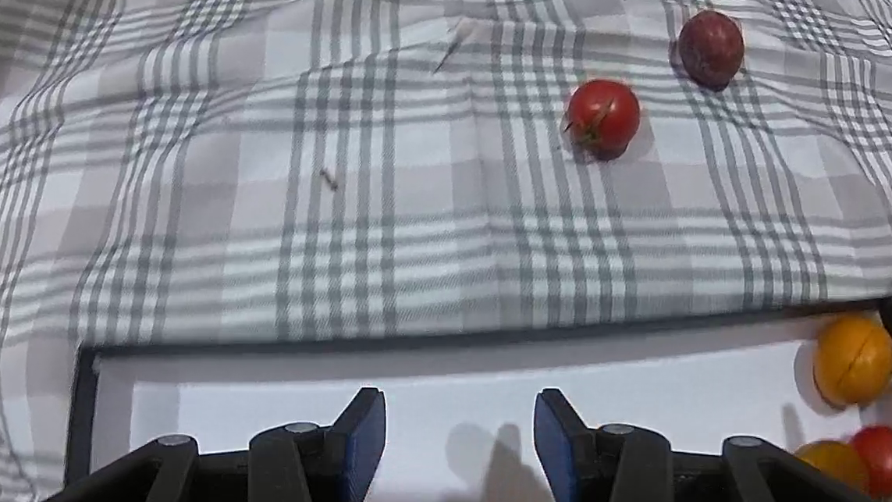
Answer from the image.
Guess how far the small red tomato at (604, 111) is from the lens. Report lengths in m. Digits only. 0.239
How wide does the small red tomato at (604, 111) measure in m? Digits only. 0.032
